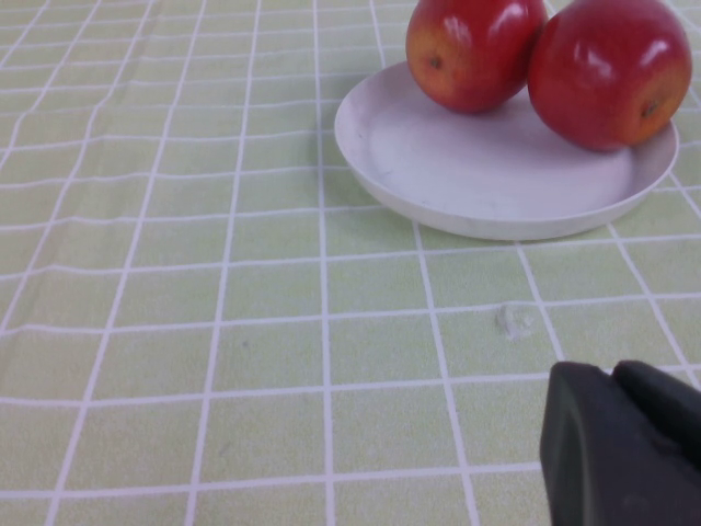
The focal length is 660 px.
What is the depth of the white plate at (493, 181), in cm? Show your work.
True size ~ 16.7 cm
Edges: (335, 128), (648, 193)
Size in the image = sqrt((648 - 335)**2 + (193 - 128)**2) = 320 px
Depth = focal length * true size / size in the image = 660 * 16.7 / 320 = 34.4 cm
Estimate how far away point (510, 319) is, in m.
0.289
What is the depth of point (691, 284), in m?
0.299
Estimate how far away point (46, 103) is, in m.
0.459
